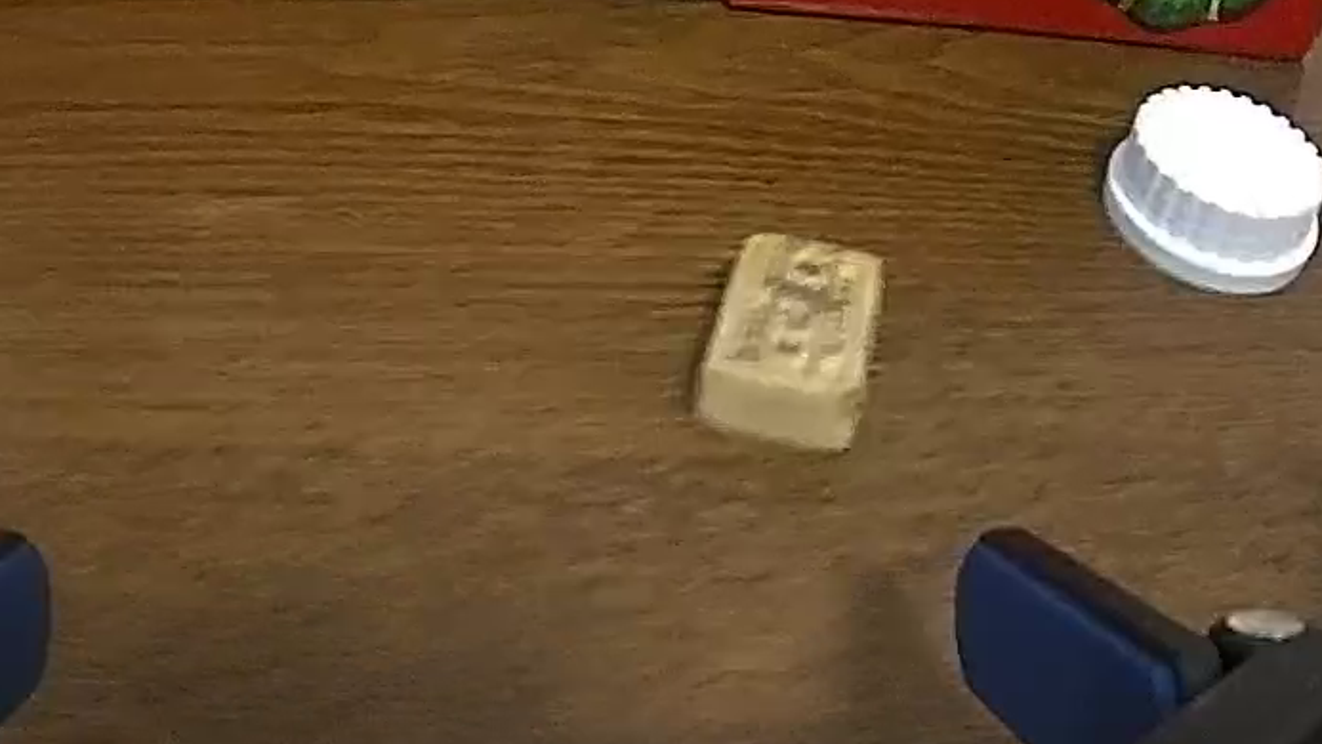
If a flashlight at the white ridged cap @ column 1218, row 187 were aimed straight at the small beige block @ column 794, row 340, which way across the photo would its beam point, right or left?
left
To drop the white ridged cap @ column 1218, row 187 out of the shot soonest, which way should the camera pan, left or right?
left
If you scatter-plot the objects' pixel coordinates on matplotlib's default y-up axes without inverting them, which of the white ridged cap @ column 1218, row 187 or the small beige block @ column 794, row 340 is plotted higher?
the small beige block
